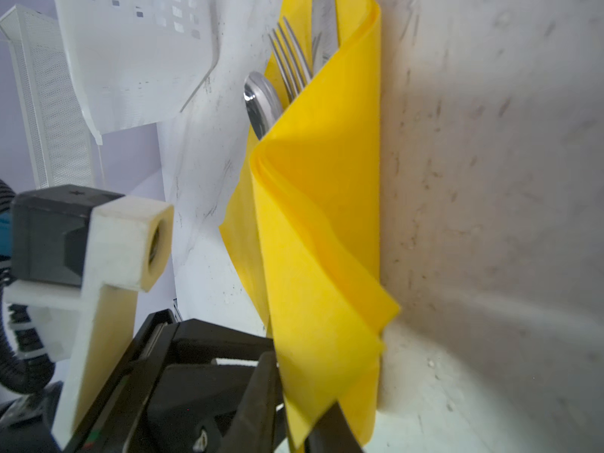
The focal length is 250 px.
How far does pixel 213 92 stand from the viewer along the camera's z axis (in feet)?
0.794

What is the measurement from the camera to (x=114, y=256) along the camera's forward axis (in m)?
0.087

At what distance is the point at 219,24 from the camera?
0.211 meters

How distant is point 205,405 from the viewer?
10.3 cm

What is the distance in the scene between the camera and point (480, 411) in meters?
0.088

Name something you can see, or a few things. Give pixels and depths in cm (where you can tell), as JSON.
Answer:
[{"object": "fork", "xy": [292, 59], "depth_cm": 12.6}, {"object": "paper napkin", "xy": [319, 235]}]

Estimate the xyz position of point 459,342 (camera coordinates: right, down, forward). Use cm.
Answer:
(5.2, 3.6, 9.0)

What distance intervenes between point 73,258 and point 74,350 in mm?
32

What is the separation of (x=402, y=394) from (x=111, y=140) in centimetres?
69.1

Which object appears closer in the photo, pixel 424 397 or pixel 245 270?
pixel 424 397

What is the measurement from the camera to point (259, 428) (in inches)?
2.43

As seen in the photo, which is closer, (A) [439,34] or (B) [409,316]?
(A) [439,34]

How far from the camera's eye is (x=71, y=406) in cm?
9.0

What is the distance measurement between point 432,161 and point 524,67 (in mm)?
30

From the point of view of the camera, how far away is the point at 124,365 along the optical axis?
120mm

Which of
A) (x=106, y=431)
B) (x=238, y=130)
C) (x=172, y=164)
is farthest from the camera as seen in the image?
(x=172, y=164)

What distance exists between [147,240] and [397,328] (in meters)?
0.103

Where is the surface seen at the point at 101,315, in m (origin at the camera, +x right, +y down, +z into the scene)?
(-0.076, 0.031, 0.092)
